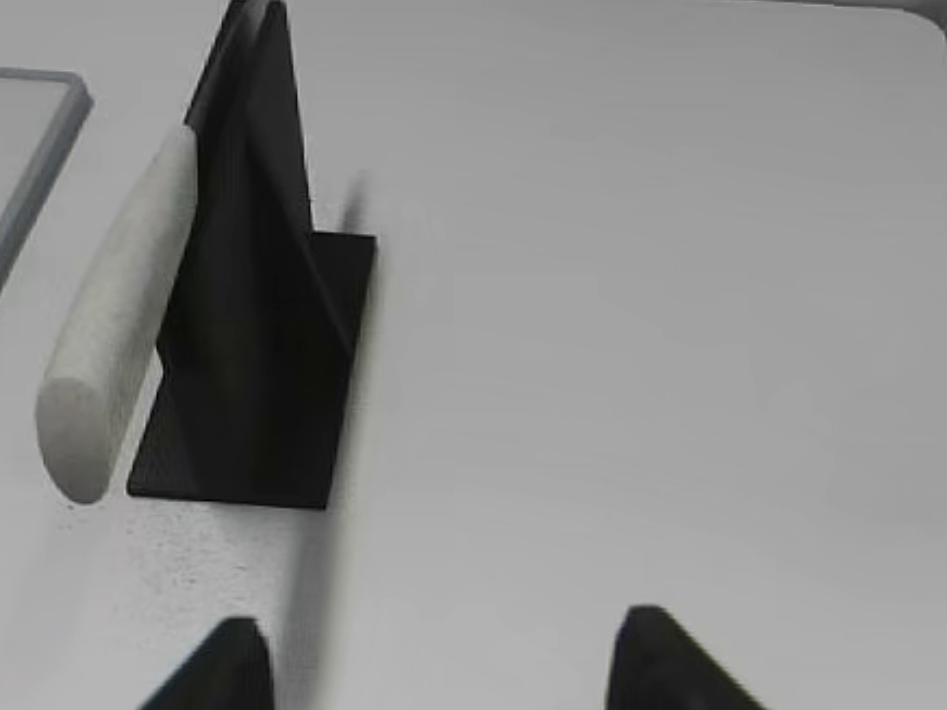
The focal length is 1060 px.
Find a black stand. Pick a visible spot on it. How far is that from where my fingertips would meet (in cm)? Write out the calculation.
Where the fingertips would meet: pixel (445, 700), depth ≈ 12.1 cm
Black stand: pixel (261, 326), depth ≈ 40.5 cm
Forward = object depth - fingertip depth = 40.5 - 12.1 = 28.4 cm
Right of the fingertips ≈ -7.3 cm
Down from the fingertips ≈ -8.3 cm
Distance = sqrt(forward^2 + right^2 + down^2) = sqrt(28.4^2 + (-7.3)^2 + (-8.3)^2) = 30.5 cm
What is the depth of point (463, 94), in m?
0.570
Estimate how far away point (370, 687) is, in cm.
36.9
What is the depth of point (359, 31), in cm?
60.4
